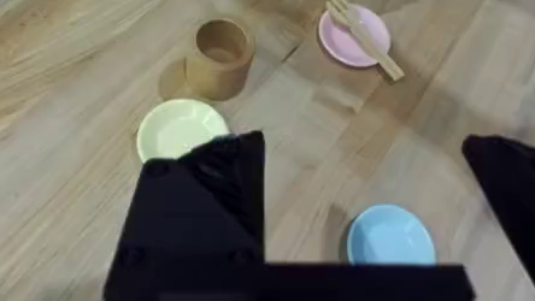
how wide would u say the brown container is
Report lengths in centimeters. 5
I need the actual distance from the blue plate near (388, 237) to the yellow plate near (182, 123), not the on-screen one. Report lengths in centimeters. 21
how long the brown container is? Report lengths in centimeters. 7
